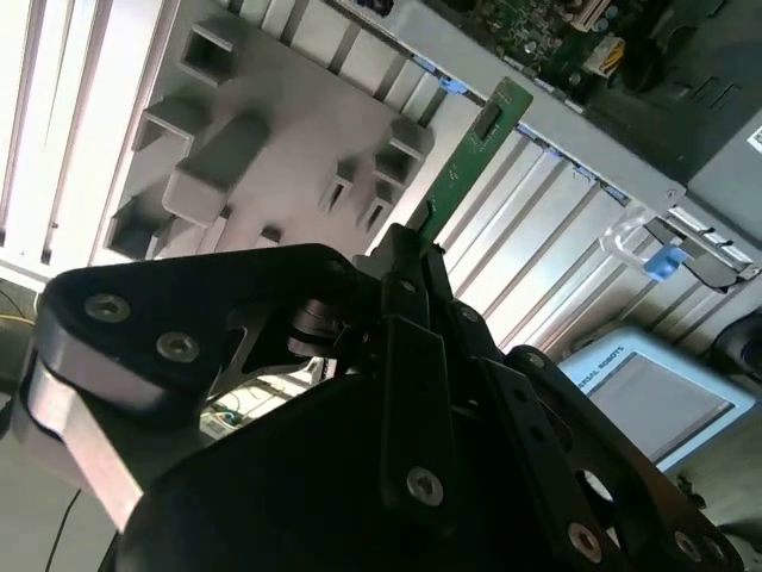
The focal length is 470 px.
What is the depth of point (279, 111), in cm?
36.0
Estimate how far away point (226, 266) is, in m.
0.097
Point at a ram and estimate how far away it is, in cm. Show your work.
Location: (478, 149)
Edges: (419, 236), (519, 86)
Size in the image = √((519 - 419)² + (236 - 86)²) = 180 px
True size ≈ 5.7 cm
Depth = focal length × true size / size in the image = 470 × 5.7 / 180 = 14.9 cm
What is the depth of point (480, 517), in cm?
7.3
